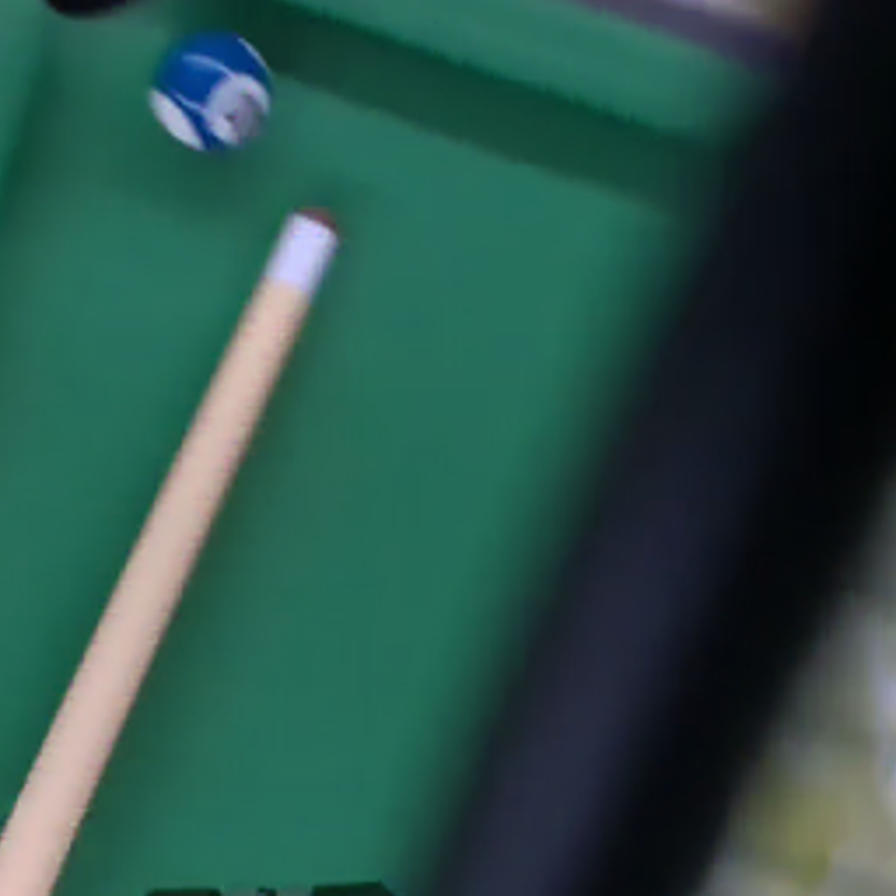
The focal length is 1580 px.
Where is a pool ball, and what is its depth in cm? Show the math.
Position in the image: (215, 85)
Opposite edges: (152, 91), (271, 91)
Apparent span = 271 − 152 = 119 px
Physical span ≈ 2.6 cm
Distance = focal length × physical span ÷ apparent span = 1580 × 2.6 ÷ 119 = 34.5 cm
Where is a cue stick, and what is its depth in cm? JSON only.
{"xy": [145, 596], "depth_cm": 36.1}
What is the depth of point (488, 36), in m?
0.349
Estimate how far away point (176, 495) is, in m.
0.361
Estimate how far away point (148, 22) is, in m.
0.367
